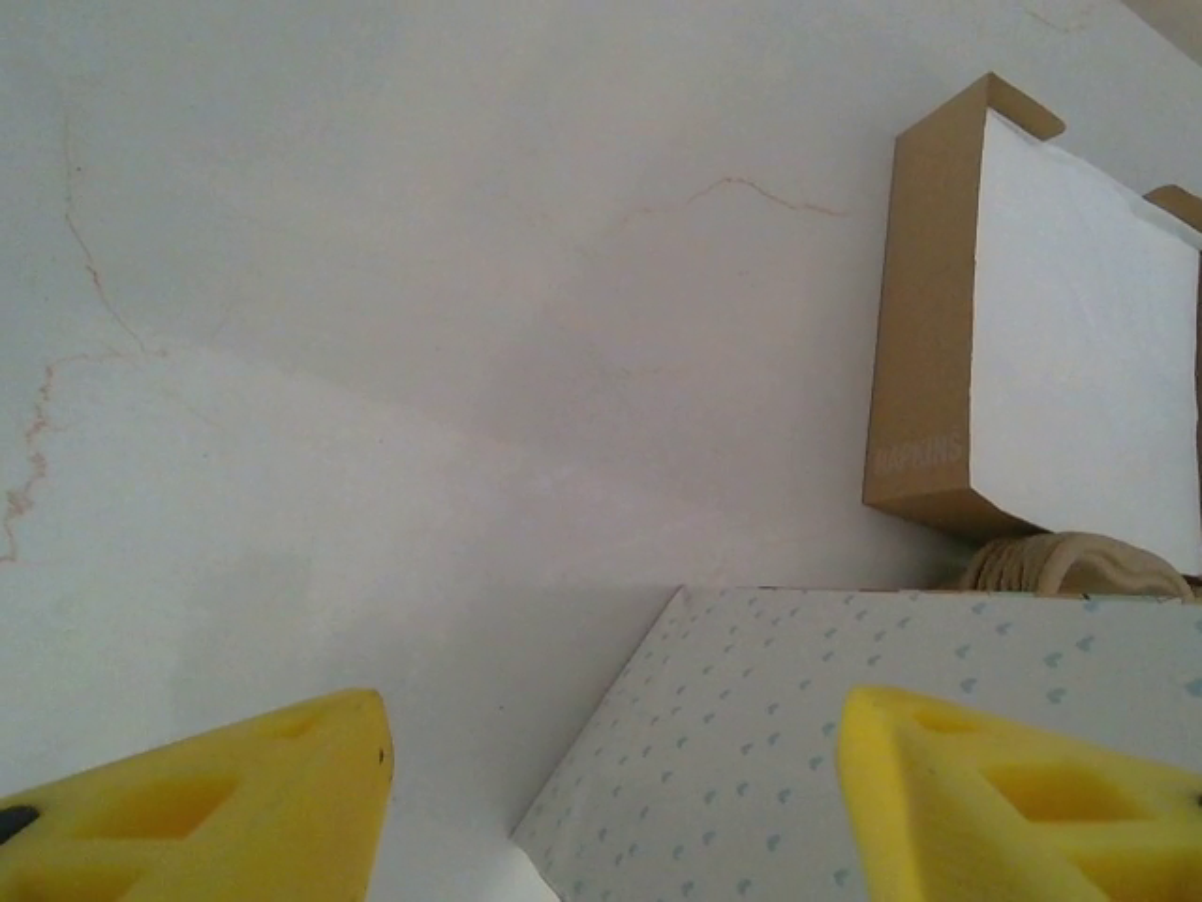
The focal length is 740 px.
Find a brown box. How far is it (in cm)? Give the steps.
Position in the image: (915, 470)
Opposite edges: (948, 530), (979, 81)
Size in the image = √((979 − 948)² + (530 − 81)²) = 450 px
Actual size ≈ 21.0 cm
Depth = focal length × actual size / size in the image = 740 × 21.0 / 450 = 34.5 cm
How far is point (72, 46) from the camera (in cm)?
23.6
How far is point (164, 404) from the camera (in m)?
0.230
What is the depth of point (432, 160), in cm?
28.1
